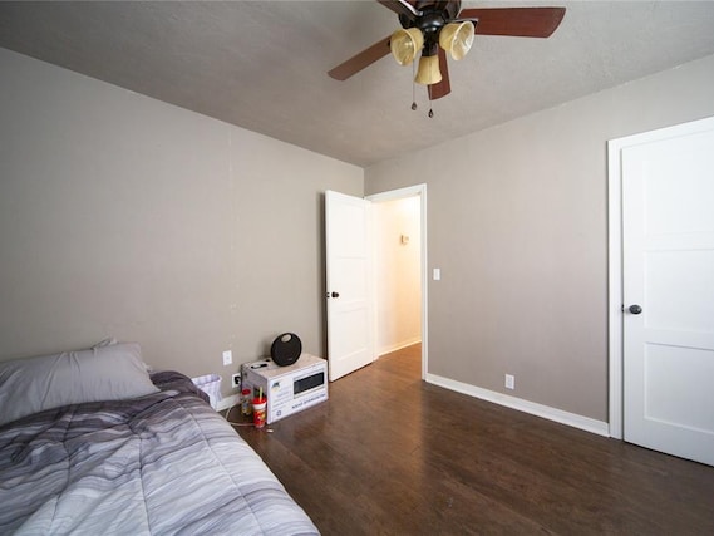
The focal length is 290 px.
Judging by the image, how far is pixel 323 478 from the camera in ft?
5.73

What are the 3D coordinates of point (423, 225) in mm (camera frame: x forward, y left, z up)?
(3134, -740, 466)

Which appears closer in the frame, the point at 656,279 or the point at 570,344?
the point at 656,279

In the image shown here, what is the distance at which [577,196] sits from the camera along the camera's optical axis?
217cm

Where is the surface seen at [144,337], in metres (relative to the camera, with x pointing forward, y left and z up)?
(2.25, 1.56, -0.51)

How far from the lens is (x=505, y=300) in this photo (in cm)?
256

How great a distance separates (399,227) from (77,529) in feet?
13.4

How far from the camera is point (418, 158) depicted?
319 centimetres

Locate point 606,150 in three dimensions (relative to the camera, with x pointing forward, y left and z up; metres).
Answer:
(2.04, -1.84, 0.87)

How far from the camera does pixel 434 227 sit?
10.0 feet

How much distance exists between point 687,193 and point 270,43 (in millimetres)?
2734

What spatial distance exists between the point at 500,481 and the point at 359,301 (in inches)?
85.8

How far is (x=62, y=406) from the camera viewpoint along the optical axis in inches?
62.0

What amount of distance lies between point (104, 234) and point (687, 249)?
388 centimetres

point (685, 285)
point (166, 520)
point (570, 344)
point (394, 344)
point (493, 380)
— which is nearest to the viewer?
point (166, 520)

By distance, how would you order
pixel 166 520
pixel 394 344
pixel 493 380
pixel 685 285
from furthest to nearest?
pixel 394 344
pixel 493 380
pixel 685 285
pixel 166 520

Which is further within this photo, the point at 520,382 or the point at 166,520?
the point at 520,382

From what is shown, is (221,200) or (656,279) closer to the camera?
(656,279)

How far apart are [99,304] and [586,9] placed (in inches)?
133

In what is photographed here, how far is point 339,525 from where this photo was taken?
143 cm

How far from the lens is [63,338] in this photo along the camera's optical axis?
77.2 inches

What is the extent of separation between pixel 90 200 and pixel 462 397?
3.36m

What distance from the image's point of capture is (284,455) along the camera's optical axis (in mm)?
1979
